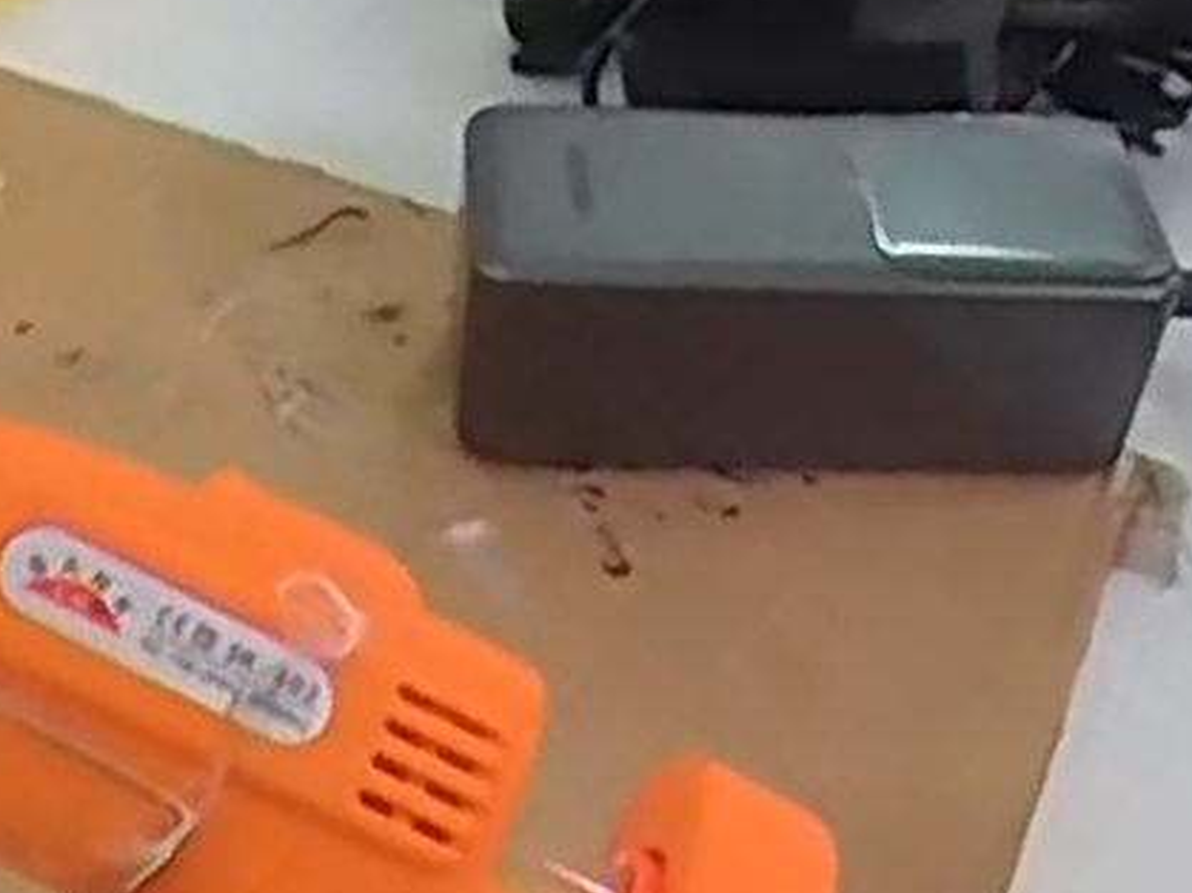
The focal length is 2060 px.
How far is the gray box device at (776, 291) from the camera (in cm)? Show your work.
Opposite edges: (466, 282), (1176, 299)
Actual size: about 13.7 cm
Apparent size = sqrt((1176 - 466)^2 + (299 - 282)^2) = 710 px
Depth = focal length * actual size / apparent size = 2060 * 13.7 / 710 = 39.7 cm
